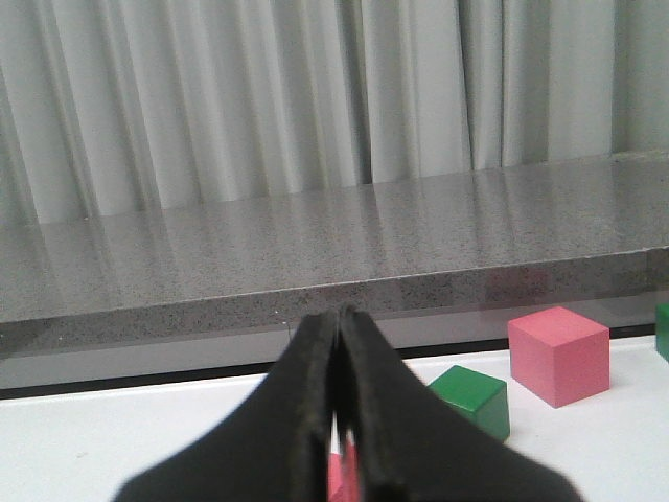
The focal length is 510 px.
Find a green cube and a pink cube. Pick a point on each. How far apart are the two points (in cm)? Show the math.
Green cube: pixel (473, 397), depth ≈ 40.1 cm
Pink cube: pixel (557, 355), depth ≈ 43.8 cm
Difference in the image plane ≈ 8.5 cm
Depth difference = 43.8 - 40.1 = 3.7 cm
Straight-line distance = √(difference in the image plane² + depth difference²) = √(8.5² + 3.7²) = 9.3 cm
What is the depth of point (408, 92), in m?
1.072
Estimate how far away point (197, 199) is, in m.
1.158
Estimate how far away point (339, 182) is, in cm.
111.9
